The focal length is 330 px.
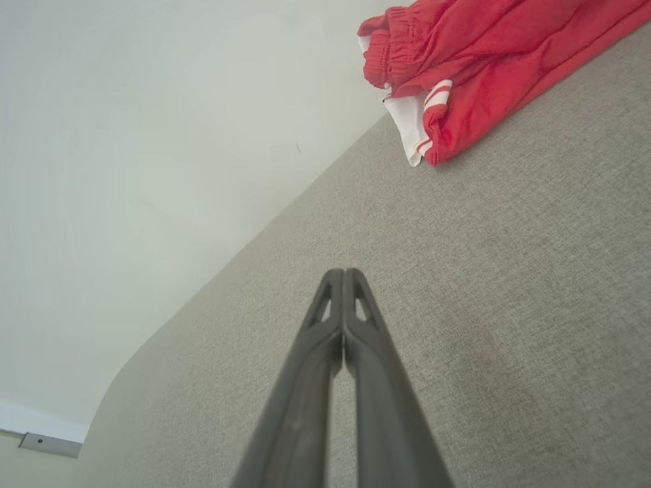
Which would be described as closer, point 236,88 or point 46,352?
point 236,88

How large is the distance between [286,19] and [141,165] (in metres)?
0.311

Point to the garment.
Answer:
[499,60]

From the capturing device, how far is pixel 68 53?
1.445 ft

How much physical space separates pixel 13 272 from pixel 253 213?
48.6cm

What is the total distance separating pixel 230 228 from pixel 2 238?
1.327 ft

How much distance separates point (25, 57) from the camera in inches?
17.41

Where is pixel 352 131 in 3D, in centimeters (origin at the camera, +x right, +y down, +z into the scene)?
(4.2, -17.6, 51.6)

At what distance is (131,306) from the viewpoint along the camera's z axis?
72.0 cm

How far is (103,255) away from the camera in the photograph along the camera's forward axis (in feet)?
2.112

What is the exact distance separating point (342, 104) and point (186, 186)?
286 millimetres

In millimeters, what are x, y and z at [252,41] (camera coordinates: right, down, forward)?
(-95, -264, 438)

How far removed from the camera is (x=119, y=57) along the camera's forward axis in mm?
446

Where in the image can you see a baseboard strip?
(50,443)

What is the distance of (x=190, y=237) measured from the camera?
0.626 metres

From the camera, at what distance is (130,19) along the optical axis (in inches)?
16.53

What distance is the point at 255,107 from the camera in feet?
1.613

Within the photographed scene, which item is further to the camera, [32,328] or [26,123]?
[32,328]
